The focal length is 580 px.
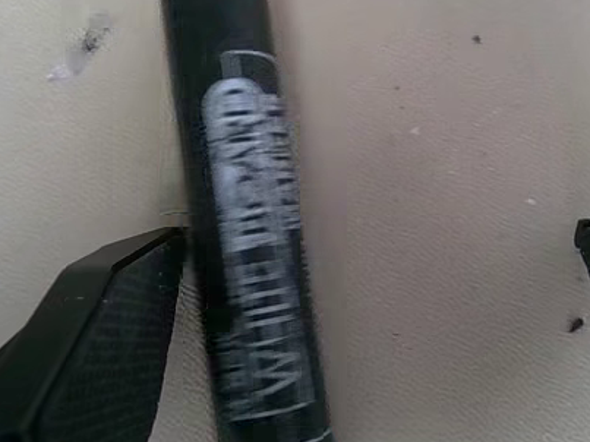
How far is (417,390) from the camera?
3.81 inches

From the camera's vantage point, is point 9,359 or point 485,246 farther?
point 485,246

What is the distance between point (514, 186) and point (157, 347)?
0.066m

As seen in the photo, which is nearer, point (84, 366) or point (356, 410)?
point (84, 366)

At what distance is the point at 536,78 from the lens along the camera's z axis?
103 millimetres

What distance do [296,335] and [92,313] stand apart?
1.25 inches

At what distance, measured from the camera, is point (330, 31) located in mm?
105

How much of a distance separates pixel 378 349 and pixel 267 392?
2.2 cm

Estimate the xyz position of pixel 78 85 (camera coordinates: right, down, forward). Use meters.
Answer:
(-0.039, -0.025, 0.105)

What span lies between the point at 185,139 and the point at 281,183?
0.017 meters

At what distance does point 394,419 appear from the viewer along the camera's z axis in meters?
0.097

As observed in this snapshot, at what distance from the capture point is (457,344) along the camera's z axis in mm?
95

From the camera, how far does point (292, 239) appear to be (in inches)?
3.56

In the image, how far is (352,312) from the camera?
0.099 metres

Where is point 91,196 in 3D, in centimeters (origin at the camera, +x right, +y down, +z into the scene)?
(-3.5, -0.4, 10.3)

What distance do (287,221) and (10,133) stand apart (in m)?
0.054

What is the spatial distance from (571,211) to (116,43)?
0.088m

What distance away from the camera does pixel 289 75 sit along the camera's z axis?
104mm

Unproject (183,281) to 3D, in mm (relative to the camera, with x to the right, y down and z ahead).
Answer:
(-19, 10, 103)

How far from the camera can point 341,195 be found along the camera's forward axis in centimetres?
10.2

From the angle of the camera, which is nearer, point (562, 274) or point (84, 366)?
point (84, 366)
